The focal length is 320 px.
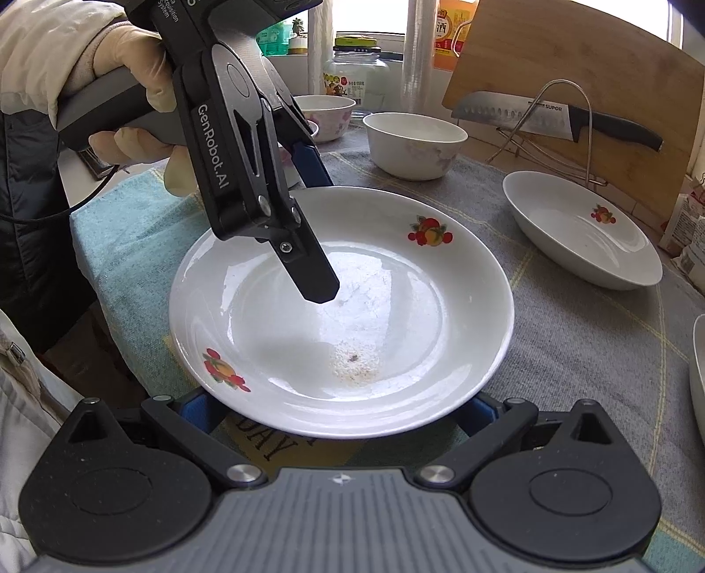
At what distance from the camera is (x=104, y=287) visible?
19.9cm

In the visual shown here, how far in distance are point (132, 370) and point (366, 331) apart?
13.3 centimetres

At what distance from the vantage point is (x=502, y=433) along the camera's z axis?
0.228 ft

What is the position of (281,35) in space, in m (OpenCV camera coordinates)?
(-0.153, -0.677, 0.621)

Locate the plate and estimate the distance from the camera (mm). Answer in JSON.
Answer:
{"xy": [344, 309], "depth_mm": 169}

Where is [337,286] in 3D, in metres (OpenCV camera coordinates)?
(-0.002, -0.007, 0.150)

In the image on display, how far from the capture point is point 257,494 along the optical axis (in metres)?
0.050

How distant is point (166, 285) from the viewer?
202 mm

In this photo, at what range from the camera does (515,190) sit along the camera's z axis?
0.272m

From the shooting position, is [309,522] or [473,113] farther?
[473,113]

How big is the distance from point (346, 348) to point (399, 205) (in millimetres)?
102

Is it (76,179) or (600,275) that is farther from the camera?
(76,179)

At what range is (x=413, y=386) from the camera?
13.3 centimetres

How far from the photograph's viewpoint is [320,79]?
20.56 inches

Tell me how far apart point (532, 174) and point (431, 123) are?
5.07 inches

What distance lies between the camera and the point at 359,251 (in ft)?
0.656

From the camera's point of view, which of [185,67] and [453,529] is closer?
[453,529]

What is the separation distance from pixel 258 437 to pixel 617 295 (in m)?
0.289
